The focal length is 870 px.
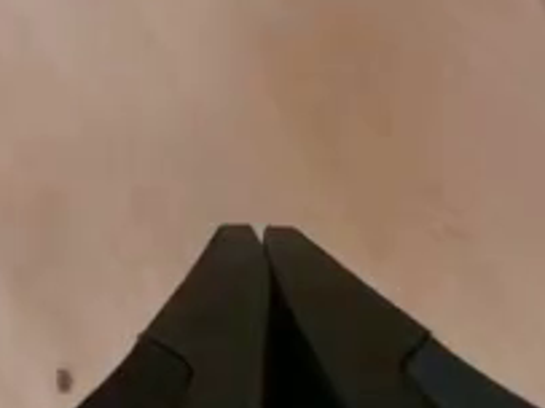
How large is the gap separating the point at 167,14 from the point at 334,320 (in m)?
0.090

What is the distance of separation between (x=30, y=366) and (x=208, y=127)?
57mm

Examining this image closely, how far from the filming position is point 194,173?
0.523 ft

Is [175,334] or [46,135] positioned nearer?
[175,334]

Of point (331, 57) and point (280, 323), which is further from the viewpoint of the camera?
point (331, 57)

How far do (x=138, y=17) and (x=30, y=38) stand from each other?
0.020 meters

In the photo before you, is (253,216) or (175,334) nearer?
(175,334)

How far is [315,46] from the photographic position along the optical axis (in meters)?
0.155

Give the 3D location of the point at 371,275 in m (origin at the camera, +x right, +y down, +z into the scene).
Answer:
(0.018, 0.013, 0.163)

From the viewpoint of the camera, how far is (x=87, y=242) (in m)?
0.162

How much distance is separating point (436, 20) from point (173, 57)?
0.155 ft

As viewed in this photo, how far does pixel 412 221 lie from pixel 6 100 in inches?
3.05

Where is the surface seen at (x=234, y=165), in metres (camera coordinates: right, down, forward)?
(-0.007, -0.007, 0.159)

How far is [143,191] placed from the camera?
0.525 ft

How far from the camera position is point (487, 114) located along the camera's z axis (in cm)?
15.8

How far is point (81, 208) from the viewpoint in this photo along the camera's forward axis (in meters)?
0.161

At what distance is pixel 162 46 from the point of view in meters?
0.155

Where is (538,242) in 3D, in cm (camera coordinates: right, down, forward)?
(4.7, 0.7, 16.2)

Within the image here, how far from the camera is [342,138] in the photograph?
158 millimetres

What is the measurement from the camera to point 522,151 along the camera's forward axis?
159 mm
